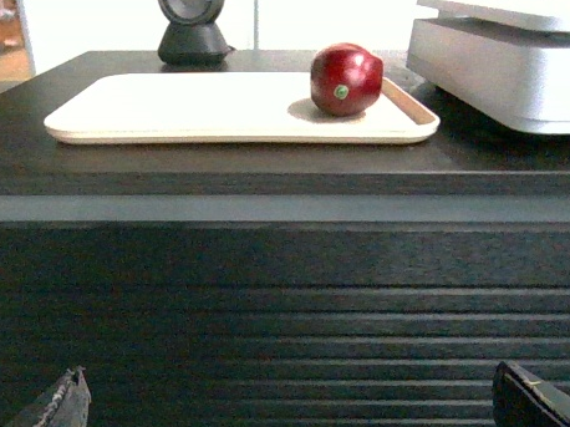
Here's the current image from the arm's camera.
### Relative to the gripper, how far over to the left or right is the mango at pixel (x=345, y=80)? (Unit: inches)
3.0 in to the right, roughly.

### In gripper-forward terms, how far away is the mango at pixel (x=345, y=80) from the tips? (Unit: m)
Estimated 0.350 m.

